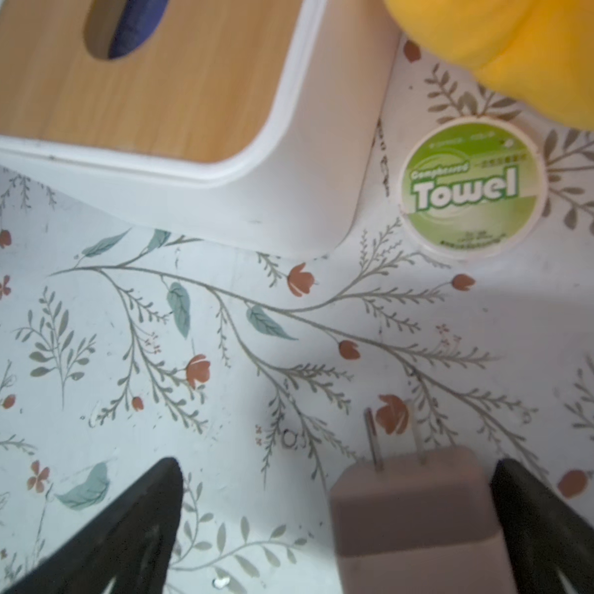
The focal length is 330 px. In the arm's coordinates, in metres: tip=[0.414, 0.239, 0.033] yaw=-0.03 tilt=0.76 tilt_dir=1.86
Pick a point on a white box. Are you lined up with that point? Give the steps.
White box: at (277, 206)
Going straight down, the gripper lands at: (350, 469)
Offset right in the image: about -0.009 m
Offset up in the image: about 0.067 m
Image right, in the arm's axes = (cos(yaw), sin(yaw)) = (cos(-0.03), sin(-0.03)) = (1.000, -0.030)
Image up, in the arm's axes = (-sin(yaw), cos(yaw)) = (0.030, 1.000)
Move = offset right * image right + offset up * image up = -0.009 * (1.000, -0.030) + 0.067 * (0.030, 1.000) = (-0.007, 0.067) m
New position = tip + move = (0.414, 0.239) + (-0.007, 0.067) = (0.407, 0.306) m
Length of the move = sqrt((-0.007)^2 + 0.067^2) = 0.067 m
Lined up (within 0.02 m)? 0.067 >= 0.02, so no
